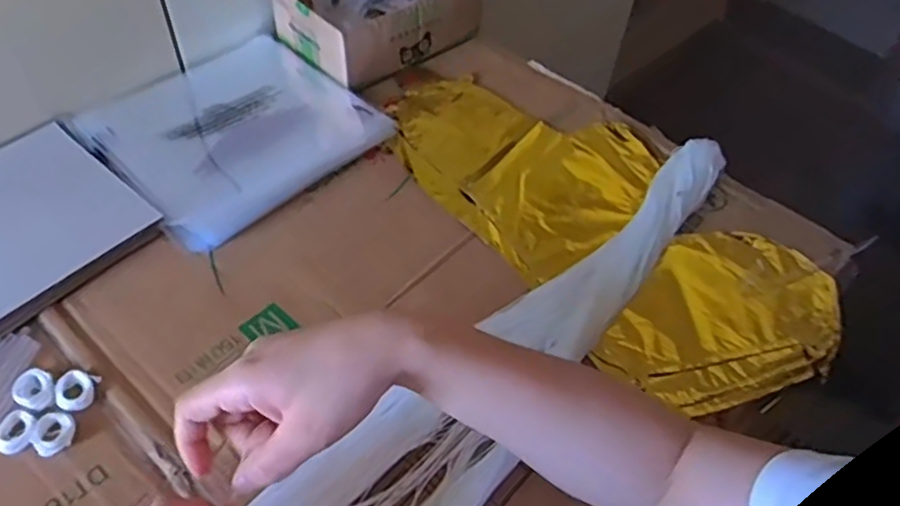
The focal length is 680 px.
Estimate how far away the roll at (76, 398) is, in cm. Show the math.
Edge pixels: (56, 382), (100, 382)
Actual size ≈ 3.0 cm
Size in pixels = 100 - 56 = 44 px
Depth = focal length × actual size / size in pixels = 680 × 3.0 / 44 = 46.4 cm
